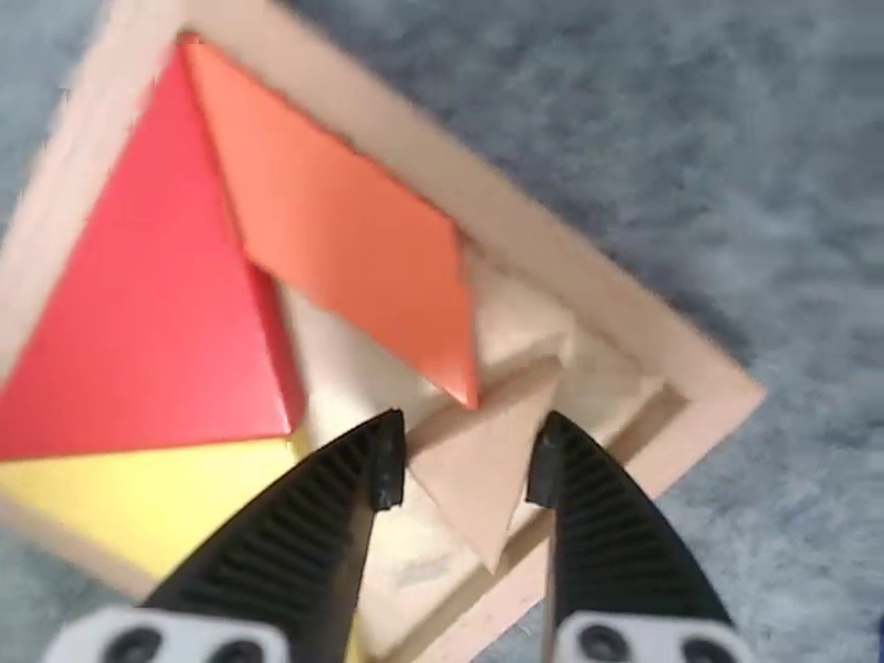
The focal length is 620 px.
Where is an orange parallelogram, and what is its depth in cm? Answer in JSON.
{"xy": [346, 235], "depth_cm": 10.5}
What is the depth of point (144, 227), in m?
0.109
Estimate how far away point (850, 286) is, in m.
0.108
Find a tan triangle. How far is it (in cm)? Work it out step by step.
Pixel: (484, 463)
Edges: (413, 428), (527, 466)
Span in the image = √((527 - 413)² + (466 - 428)²) = 120 px
Actual span ≈ 2.4 cm
Distance from the camera = focal length · actual span / span in the image = 620 · 2.4 / 120 = 12.4 cm
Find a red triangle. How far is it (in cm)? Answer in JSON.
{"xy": [154, 303], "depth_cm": 11.4}
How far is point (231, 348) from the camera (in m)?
0.116
